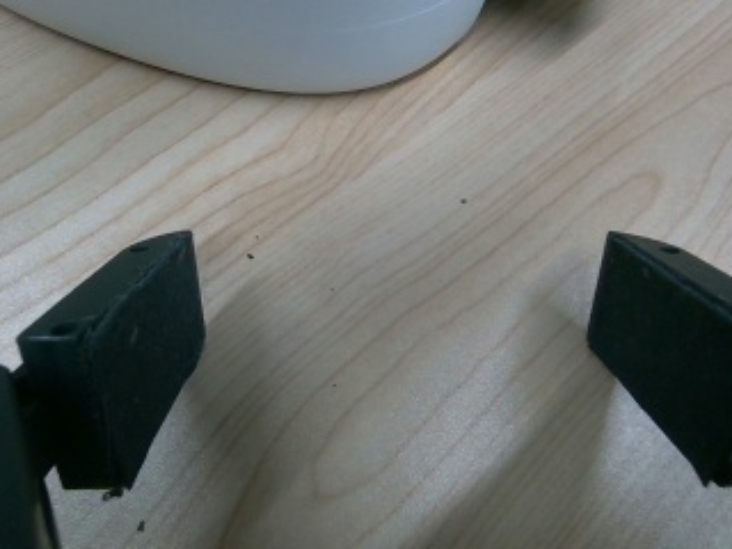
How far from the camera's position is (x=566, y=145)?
12.3cm

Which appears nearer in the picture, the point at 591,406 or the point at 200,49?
the point at 591,406

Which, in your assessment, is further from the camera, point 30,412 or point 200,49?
point 200,49

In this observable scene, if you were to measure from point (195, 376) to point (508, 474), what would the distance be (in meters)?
0.063

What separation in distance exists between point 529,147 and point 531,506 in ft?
0.266

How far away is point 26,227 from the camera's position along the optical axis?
4.37 inches

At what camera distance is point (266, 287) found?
106 mm

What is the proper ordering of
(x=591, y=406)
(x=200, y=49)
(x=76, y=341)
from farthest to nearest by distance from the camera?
(x=200, y=49) > (x=591, y=406) > (x=76, y=341)

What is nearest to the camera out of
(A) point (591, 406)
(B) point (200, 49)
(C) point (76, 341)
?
(C) point (76, 341)

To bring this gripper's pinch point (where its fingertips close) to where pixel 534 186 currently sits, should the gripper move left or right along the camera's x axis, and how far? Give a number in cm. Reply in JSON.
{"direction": "right", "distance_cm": 3.0}

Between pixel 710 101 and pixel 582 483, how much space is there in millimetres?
105

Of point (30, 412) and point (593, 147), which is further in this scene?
point (593, 147)

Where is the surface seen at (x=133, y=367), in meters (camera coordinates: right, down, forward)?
(-0.033, 0.013, 0.071)

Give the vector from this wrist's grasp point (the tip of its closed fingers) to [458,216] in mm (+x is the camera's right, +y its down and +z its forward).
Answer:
(12, -15, 3)

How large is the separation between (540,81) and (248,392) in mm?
107

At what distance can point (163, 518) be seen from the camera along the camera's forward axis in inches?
3.46

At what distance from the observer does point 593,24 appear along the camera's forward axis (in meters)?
0.141

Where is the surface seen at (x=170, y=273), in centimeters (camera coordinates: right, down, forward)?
(-3.2, 0.0, 8.1)

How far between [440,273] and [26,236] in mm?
93

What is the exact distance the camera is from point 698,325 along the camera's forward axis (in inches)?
2.69

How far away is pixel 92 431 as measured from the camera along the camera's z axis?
64 mm

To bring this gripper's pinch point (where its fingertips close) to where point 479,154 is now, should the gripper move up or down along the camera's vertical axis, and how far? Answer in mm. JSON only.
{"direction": "up", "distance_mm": 31}

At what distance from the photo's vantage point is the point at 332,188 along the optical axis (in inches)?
4.59

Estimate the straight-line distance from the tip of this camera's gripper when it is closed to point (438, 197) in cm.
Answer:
2.2

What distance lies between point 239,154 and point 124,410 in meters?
0.071

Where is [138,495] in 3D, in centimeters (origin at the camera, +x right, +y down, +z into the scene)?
(-4.1, 4.0, 8.9)

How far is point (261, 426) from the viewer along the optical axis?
95 mm
